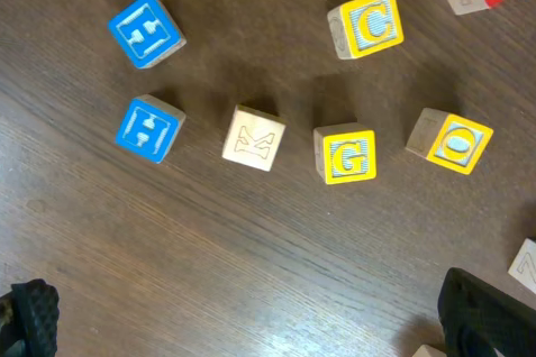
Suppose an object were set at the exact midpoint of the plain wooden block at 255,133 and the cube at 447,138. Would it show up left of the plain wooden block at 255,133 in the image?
no

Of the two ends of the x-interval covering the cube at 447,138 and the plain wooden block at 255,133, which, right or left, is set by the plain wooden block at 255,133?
left

